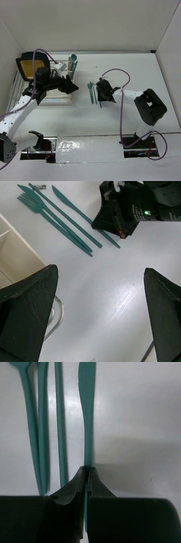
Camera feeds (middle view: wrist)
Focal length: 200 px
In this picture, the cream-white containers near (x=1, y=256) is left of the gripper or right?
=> Left, I think.
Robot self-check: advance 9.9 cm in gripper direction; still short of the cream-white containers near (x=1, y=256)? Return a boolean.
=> false
